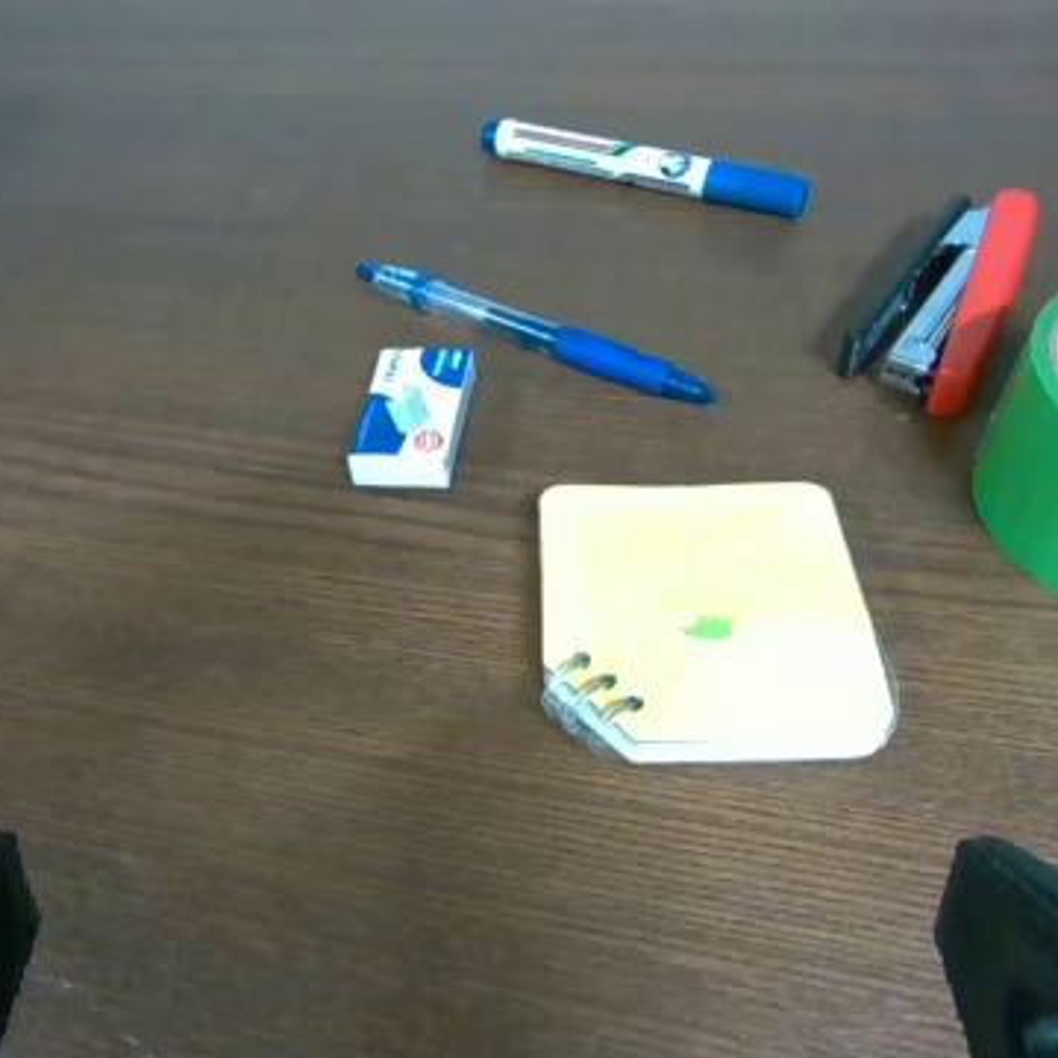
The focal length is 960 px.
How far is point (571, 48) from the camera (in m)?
0.488
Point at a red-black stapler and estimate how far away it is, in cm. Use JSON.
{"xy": [938, 295], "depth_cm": 30.7}
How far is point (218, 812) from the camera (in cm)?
23.1
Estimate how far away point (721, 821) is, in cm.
22.0
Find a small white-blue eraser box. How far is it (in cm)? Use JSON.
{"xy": [412, 415], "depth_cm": 29.4}
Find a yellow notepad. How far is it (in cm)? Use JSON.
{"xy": [718, 621], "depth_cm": 23.9}
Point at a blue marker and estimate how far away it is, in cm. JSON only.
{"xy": [645, 166], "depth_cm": 38.5}
